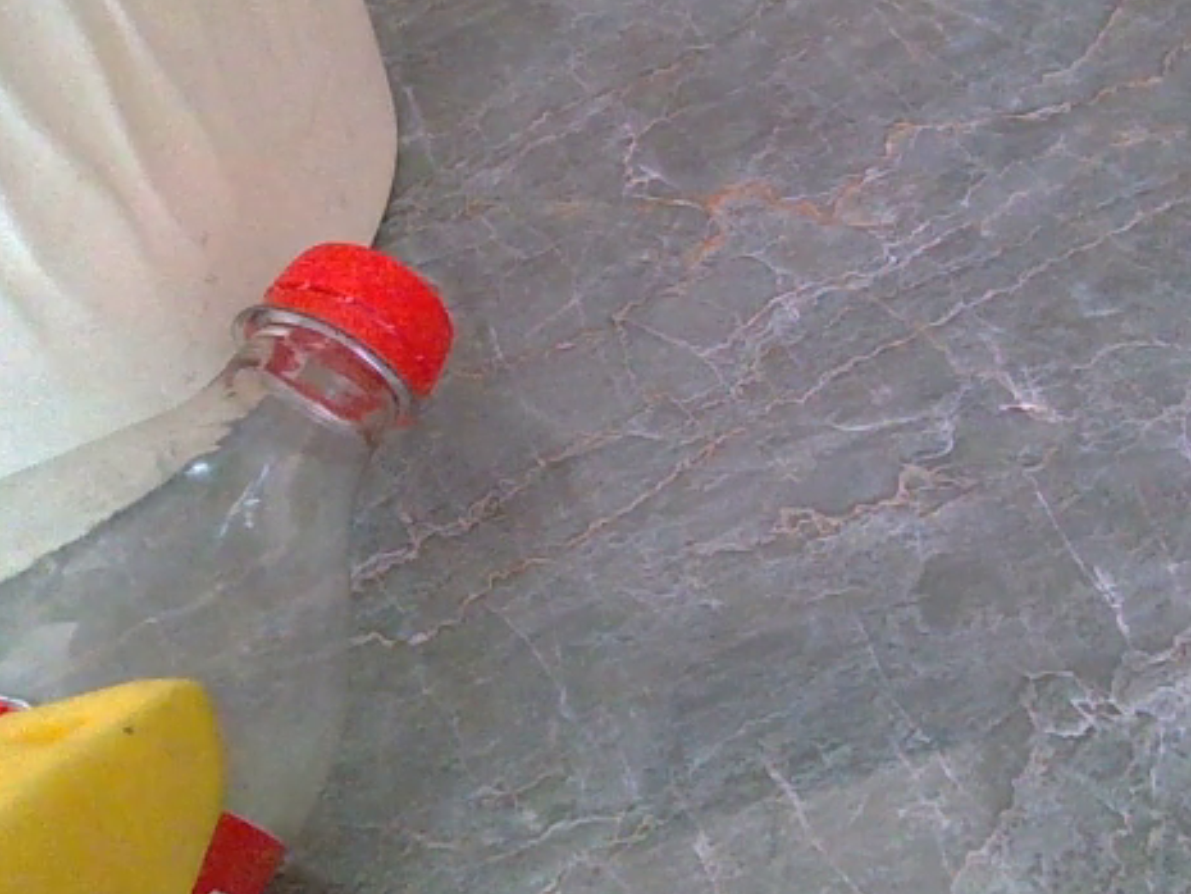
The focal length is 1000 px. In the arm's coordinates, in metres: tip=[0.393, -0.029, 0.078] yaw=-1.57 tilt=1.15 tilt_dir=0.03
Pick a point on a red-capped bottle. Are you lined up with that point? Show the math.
Red-capped bottle: at (308, 513)
Going straight down, the gripper lands at: (754, 880)
Error right in the image ≈ -0.064 m
Error up in the image ≈ 0.044 m
Image right, in the arm's axes = (cos(yaw), sin(yaw)) = (cos(-1.57), sin(-1.57)) = (0.001, -1.000)
Image up, in the arm's axes = (-sin(yaw), cos(yaw)) = (1.000, 0.001)
Move = error right × image right + error up × image up = -0.064 × (0.001, -1.000) + 0.044 × (1.000, 0.001) = (0.044, 0.064) m
Target = tip + move = (0.393, -0.029) + (0.044, 0.064) = (0.437, 0.035) m
Distance to move = √(0.044² + 0.064²) = 0.078 m
Lined up (within 0.02 m)? 0.078 ≥ 0.02, so no
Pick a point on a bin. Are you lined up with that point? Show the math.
Bin: at (90, 129)
Going straight down, the gripper lands at: (754, 880)
Error right in the image ≈ -0.088 m
Error up in the image ≈ 0.082 m
Image right, in the arm's axes = (cos(yaw), sin(yaw)) = (cos(-1.57), sin(-1.57)) = (0.001, -1.000)
Image up, in the arm's axes = (-sin(yaw), cos(yaw)) = (1.000, 0.001)
Move = error right × image right + error up × image up = -0.088 × (0.001, -1.000) + 0.082 × (1.000, 0.001) = (0.082, 0.088) m
Target = tip + move = (0.393, -0.029) + (0.082, 0.088) = (0.475, 0.059) m
Distance to move = √(0.082² + 0.088²) = 0.120 m
Lined up (within 0.02 m)? 0.120 ≥ 0.02, so no
